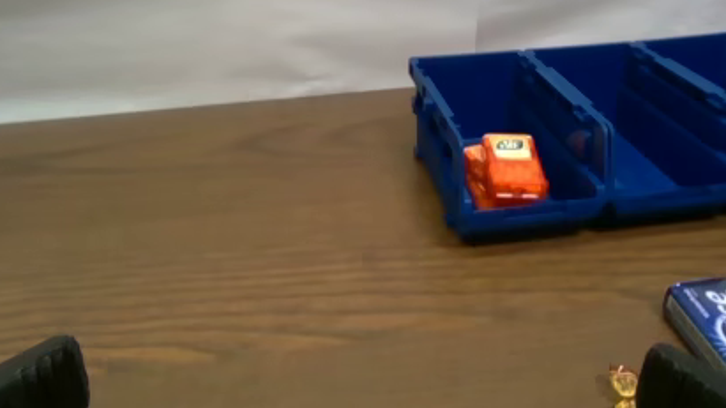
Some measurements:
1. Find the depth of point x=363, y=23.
0.575 meters.
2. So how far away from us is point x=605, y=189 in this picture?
0.373 meters.
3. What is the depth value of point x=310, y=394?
0.304 meters.
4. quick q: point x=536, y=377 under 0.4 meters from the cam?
Yes.
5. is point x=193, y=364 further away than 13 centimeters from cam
Yes.
